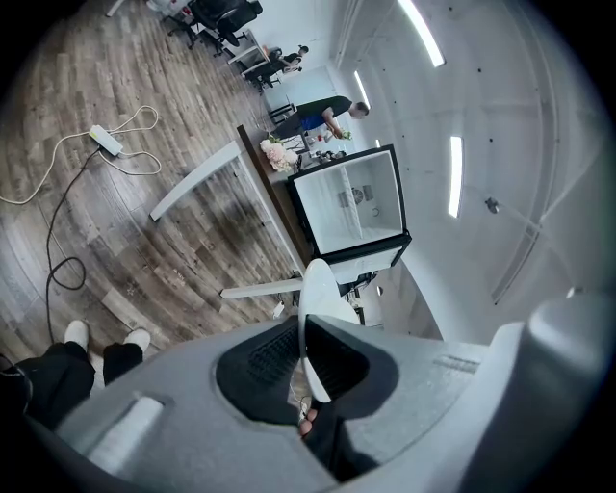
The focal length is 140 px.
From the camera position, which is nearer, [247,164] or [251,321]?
[247,164]

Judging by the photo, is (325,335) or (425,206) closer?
(325,335)

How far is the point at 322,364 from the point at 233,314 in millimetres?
1239

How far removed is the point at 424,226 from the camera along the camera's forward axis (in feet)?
9.98

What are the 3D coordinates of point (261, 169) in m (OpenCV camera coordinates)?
(-0.146, -0.249, 0.436)

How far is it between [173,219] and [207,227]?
0.922 ft

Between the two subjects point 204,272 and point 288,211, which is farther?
point 204,272

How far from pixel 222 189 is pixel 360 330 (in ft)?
5.16

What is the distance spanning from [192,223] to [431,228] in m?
4.36

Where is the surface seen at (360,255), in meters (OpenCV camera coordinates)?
(0.259, 0.048, 0.663)

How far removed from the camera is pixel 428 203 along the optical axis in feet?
9.56

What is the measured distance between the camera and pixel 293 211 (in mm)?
636

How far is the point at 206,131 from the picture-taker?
43.29 inches

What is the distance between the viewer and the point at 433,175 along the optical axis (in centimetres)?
270.2

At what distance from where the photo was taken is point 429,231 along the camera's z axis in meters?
2.89

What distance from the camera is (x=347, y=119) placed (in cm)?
343.3

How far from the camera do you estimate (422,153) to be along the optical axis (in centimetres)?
295.8
